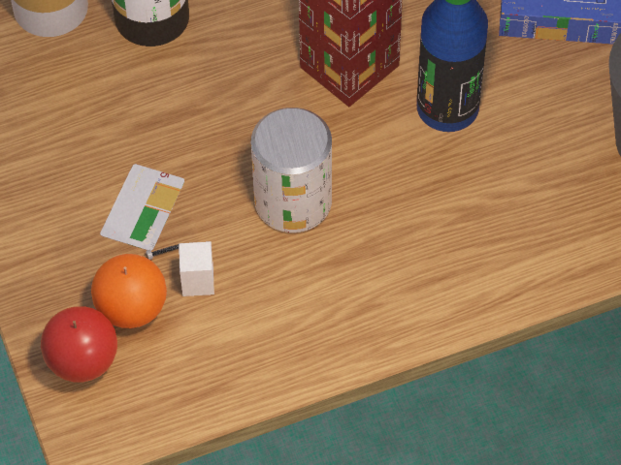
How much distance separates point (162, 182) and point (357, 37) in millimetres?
235

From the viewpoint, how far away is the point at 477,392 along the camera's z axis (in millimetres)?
2791

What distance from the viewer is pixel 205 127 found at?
6.694 ft

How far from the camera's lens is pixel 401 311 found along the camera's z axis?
1931mm

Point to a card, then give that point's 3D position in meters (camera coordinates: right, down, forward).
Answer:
[143, 207], at (-0.160, -0.024, 1.992)

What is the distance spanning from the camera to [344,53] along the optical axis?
1.982m

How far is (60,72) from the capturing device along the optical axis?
2.076m

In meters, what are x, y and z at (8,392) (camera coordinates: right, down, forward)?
(-0.406, 0.215, 2.797)

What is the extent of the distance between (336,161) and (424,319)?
0.632ft

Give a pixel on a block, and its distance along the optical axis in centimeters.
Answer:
[196,268], 190.3 centimeters

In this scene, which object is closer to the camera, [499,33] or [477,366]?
[499,33]

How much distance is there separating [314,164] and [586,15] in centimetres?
35.5

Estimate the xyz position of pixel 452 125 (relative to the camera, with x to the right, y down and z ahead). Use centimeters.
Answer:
(13.8, -10.4, 202.5)

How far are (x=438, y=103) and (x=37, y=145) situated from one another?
1.285 feet

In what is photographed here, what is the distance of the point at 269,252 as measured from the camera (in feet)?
6.450

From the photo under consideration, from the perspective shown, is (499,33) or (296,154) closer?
(296,154)

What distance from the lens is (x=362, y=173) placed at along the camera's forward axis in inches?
79.16

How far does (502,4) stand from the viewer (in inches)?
81.48

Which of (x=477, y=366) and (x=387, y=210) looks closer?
(x=387, y=210)
